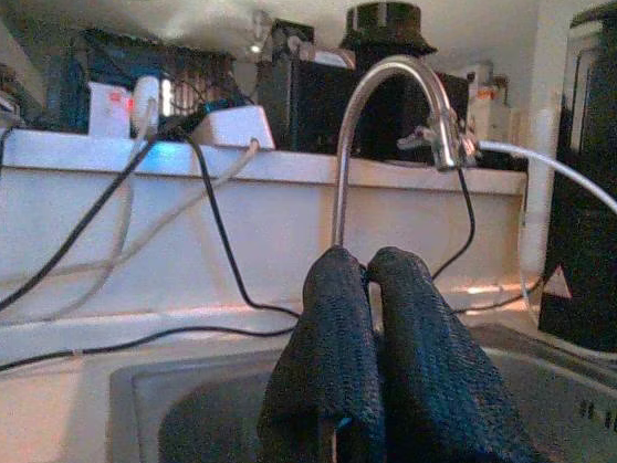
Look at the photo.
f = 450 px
The camera sees the point at (x=585, y=157) at a depth of 57cm.
Between the point at (x=290, y=409) and the point at (x=3, y=386), the nearer to the camera turns out to be the point at (x=290, y=409).
Between the point at (x=3, y=386) and the point at (x=264, y=187), the distance is 33cm.
